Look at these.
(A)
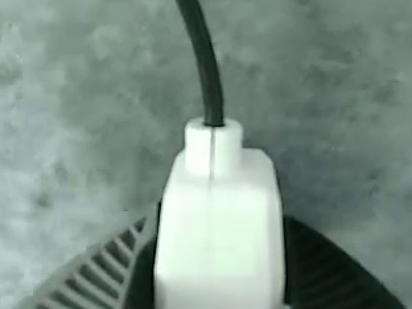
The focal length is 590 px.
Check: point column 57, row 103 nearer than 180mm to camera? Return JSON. {"estimate": true}
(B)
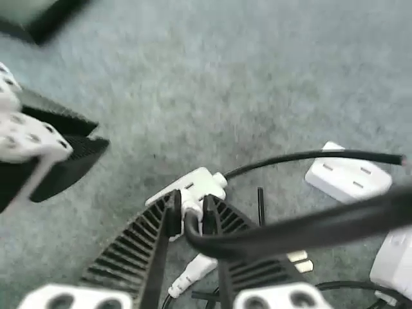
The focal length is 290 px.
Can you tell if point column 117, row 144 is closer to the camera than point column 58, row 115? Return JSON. {"estimate": false}
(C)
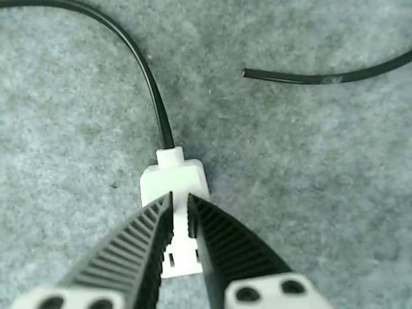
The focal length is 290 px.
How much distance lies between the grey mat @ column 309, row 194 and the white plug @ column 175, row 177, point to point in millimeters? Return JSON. {"estimate_mm": 58}
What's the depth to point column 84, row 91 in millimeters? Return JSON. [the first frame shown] {"estimate_mm": 135}
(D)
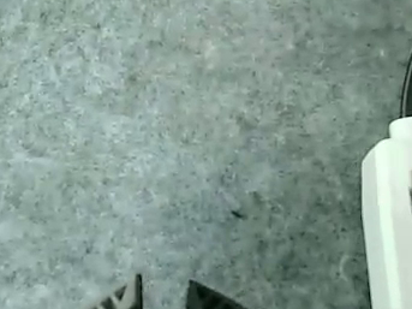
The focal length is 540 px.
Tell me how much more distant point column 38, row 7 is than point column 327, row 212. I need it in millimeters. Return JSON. {"estimate_mm": 23}
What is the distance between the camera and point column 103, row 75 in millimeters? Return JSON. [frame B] {"estimate_mm": 255}
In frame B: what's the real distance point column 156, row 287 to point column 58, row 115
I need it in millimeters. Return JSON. {"estimate_mm": 110}
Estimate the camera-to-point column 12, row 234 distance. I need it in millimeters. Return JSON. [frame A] {"estimate_mm": 146}
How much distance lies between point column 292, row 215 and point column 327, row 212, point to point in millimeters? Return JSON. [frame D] {"estimate_mm": 10}
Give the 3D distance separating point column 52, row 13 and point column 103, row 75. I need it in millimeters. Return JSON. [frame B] {"estimate_mm": 83}
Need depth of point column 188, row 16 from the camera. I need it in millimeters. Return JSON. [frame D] {"estimate_mm": 165}
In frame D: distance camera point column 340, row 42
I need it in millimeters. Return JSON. {"estimate_mm": 159}
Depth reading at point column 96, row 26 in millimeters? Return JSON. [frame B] {"estimate_mm": 284}
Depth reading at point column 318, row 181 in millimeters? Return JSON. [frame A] {"estimate_mm": 140}
